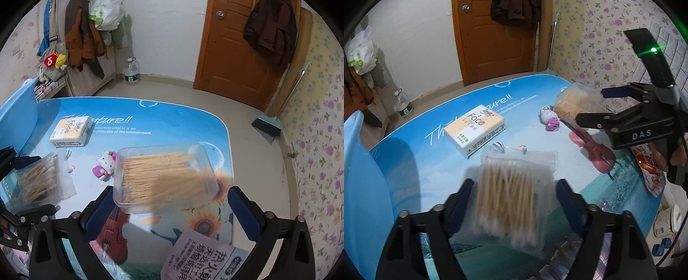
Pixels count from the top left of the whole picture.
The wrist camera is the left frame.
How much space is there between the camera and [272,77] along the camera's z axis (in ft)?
3.04

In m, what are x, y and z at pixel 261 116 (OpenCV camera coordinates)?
(0.849, -0.299, 1.010)

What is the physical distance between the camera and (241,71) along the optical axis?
3.387ft

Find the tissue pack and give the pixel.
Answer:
(71, 133)

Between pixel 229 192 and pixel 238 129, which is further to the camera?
pixel 238 129

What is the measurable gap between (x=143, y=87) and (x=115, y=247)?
1.48 m

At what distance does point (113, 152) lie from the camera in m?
0.14

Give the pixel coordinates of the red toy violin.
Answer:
[114,236]

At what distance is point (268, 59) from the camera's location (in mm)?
802

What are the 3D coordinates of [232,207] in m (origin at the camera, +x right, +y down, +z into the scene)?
(0.050, 0.050, 0.094)

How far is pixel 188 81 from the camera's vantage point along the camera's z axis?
132.7 centimetres

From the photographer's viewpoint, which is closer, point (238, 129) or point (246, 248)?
point (246, 248)

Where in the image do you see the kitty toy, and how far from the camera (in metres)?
(105, 165), 0.127 metres

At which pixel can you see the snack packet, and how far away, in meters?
(204, 258), 0.082 meters

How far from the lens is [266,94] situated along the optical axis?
1099mm

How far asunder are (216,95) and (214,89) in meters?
0.07

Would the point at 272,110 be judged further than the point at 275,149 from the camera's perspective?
Yes

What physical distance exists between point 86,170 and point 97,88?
1446 millimetres

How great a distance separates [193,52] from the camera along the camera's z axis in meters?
1.05

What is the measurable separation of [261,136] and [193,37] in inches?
44.57

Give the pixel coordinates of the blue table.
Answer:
(176, 121)

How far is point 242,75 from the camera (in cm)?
106.6
